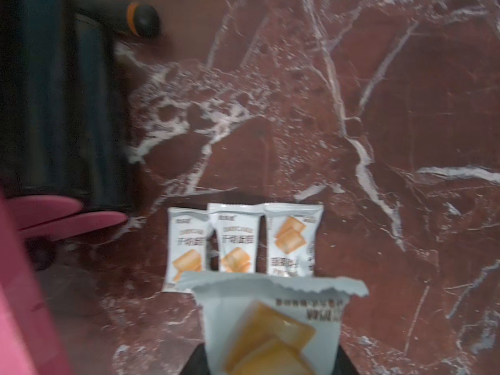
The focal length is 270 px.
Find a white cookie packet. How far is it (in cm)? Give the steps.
Position in the image: (189, 222)
Endpoints: (168, 249), (206, 251)
Span in the image = sqrt((206 - 168)^2 + (251 - 249)^2) = 38 px
Actual span: about 3.7 cm
Depth = focal length * actual span / span in the image = 270 * 3.7 / 38 = 26.3 cm
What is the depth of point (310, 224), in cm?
25.0
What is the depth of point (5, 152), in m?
0.153
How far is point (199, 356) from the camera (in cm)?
8.4
